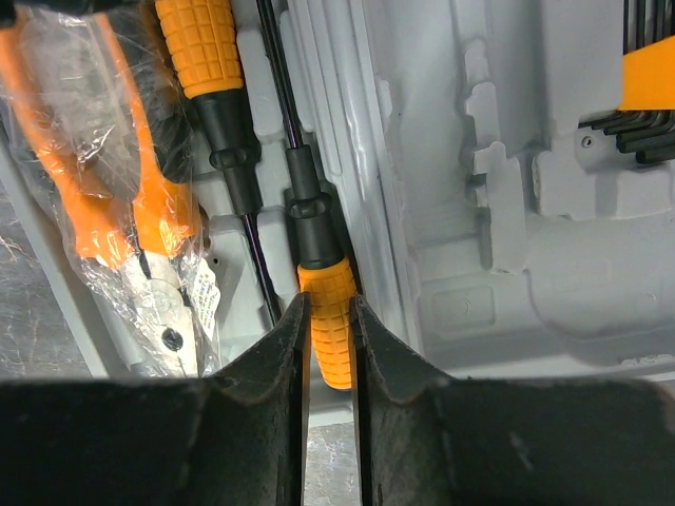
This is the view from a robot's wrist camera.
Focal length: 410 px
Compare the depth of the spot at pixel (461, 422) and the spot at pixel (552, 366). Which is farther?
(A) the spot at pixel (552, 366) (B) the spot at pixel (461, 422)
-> A
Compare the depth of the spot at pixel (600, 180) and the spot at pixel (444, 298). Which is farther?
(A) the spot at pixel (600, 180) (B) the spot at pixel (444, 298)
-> B
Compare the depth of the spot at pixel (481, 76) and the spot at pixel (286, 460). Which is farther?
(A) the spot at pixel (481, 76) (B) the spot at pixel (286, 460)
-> A
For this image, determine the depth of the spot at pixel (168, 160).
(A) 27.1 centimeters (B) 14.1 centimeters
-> B
